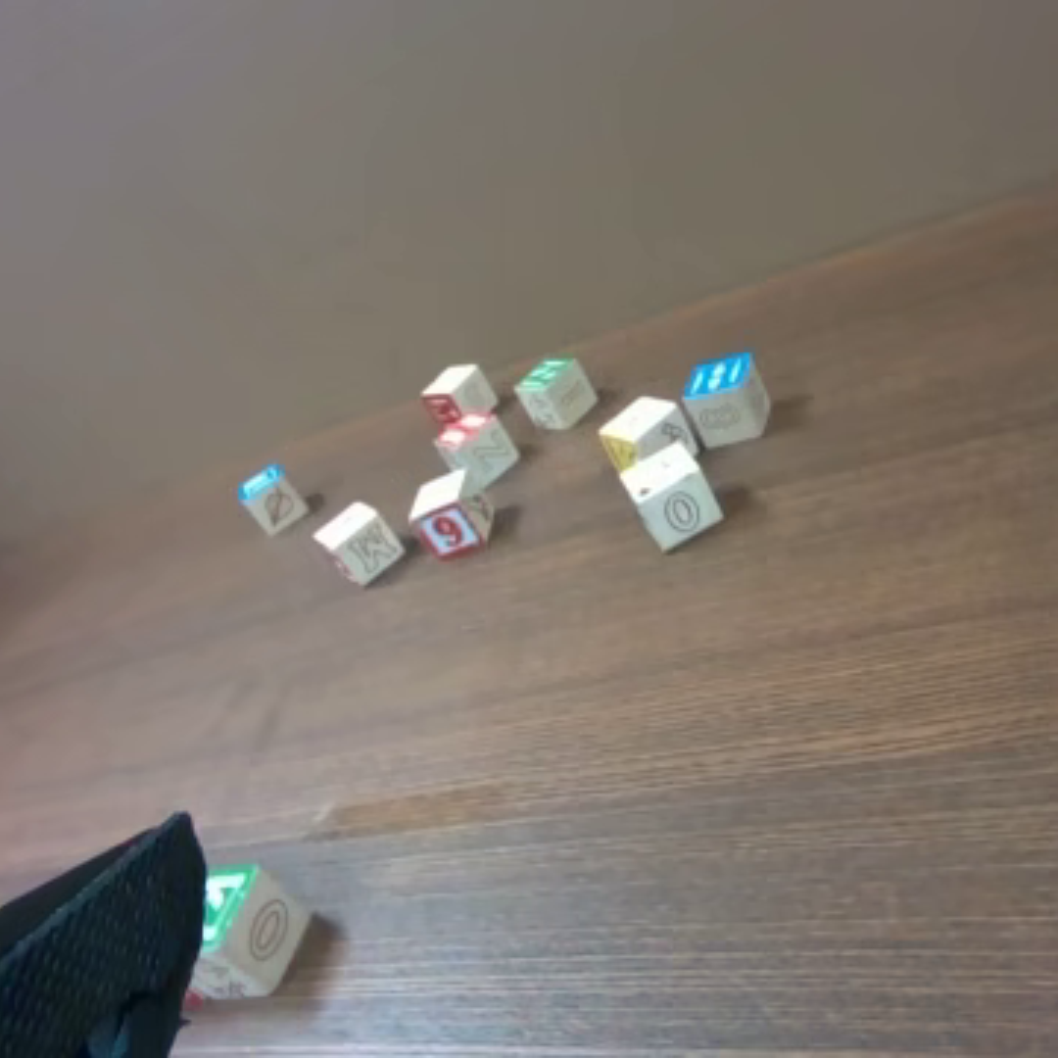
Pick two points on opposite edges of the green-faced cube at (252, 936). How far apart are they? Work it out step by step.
True size ≈ 3.8 cm
Edge pixels: (243, 994), (262, 872)
Size in the image = sqrt((262 - 243)^2 + (994 - 872)^2) = 123 px
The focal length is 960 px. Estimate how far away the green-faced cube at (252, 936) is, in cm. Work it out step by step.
Distance = focal length * true size / size in the image = 960 * 3.8 / 123 = 29.7 cm
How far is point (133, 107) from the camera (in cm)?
60.2
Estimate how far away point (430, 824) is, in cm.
34.1
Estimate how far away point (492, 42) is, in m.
0.546
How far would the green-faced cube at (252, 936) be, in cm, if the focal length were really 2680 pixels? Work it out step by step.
Distance = focal length * true size / size in the image = 2680 * 3.8 / 123 = 82.8 cm
